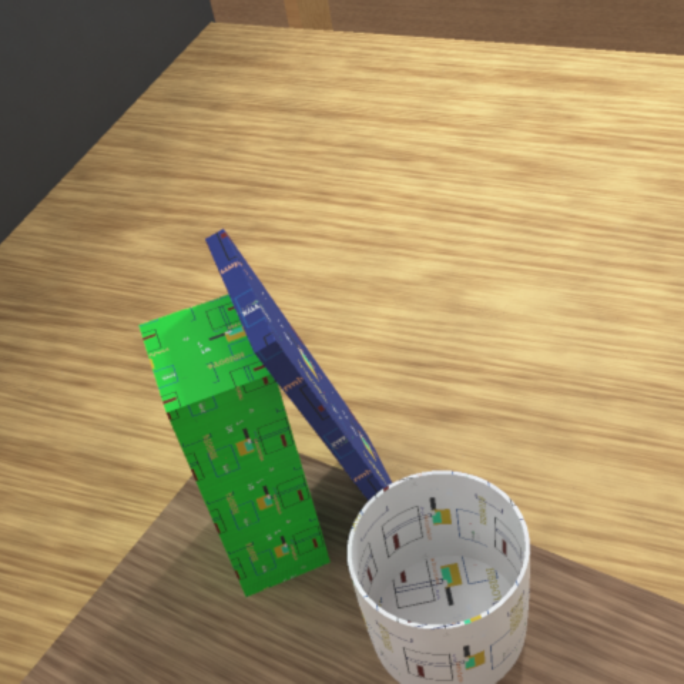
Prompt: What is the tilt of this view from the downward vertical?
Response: roughly 46 deg

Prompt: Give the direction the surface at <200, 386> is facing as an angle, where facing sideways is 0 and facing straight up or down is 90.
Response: roughly 90 deg

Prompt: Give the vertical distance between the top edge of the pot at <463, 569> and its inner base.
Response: roughly 0.09 m

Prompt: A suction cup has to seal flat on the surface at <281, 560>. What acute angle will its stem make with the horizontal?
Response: roughly 0 deg

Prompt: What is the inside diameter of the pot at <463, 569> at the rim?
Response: roughly 0.11 m

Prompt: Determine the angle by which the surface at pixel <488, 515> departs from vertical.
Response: roughly 1 deg

